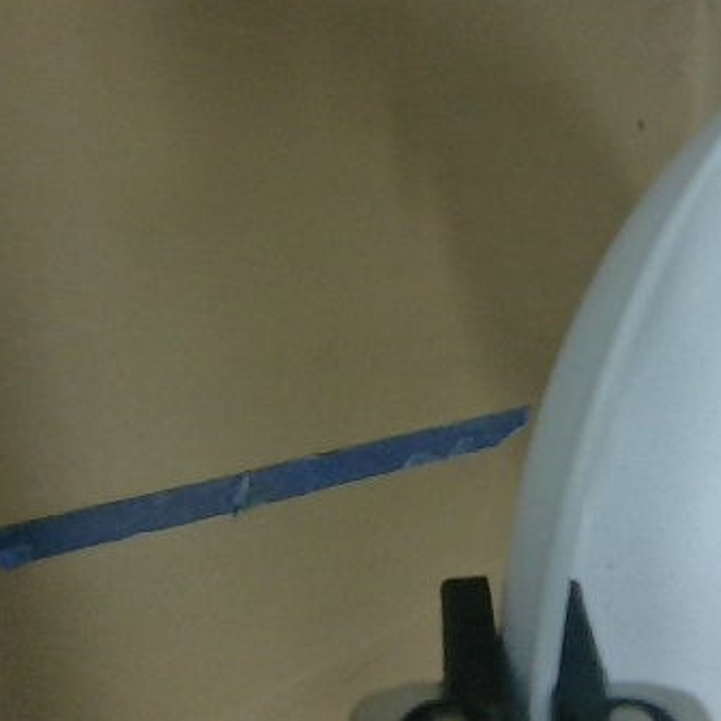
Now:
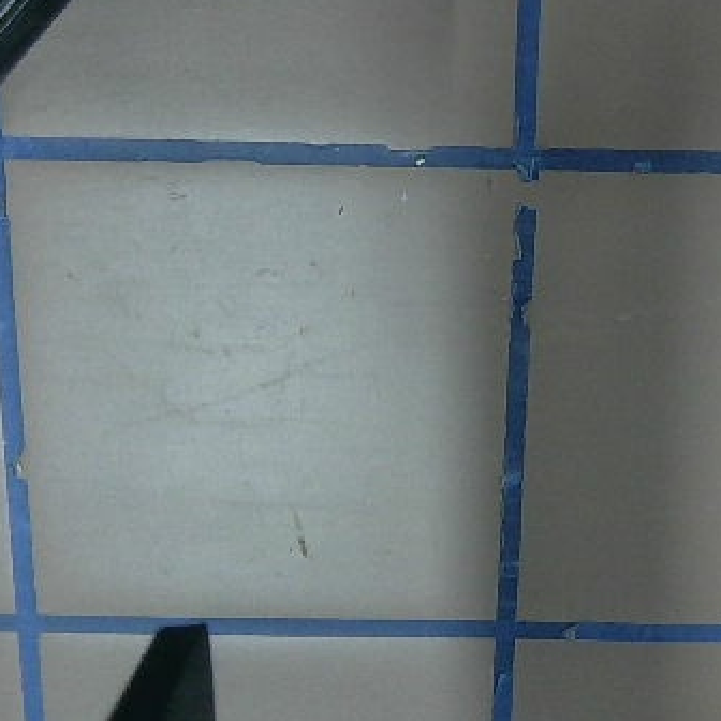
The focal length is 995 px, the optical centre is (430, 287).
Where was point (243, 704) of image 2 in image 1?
out of view
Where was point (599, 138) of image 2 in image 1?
out of view
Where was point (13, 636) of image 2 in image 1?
out of view
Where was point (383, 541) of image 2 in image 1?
out of view
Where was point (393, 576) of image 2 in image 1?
out of view
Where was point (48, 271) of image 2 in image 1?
out of view
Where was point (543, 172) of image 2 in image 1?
out of view
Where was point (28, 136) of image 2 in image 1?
out of view
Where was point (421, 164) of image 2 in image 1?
out of view
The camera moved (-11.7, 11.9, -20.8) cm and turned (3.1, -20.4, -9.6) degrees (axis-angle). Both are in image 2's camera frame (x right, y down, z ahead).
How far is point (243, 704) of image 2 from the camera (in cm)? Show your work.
Match in image 1: out of view, so can't triangulate
Estimated depth ≈ 51.3 cm
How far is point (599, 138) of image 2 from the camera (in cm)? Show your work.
Match in image 1: out of view, so can't triangulate
Estimated depth ≈ 44.9 cm
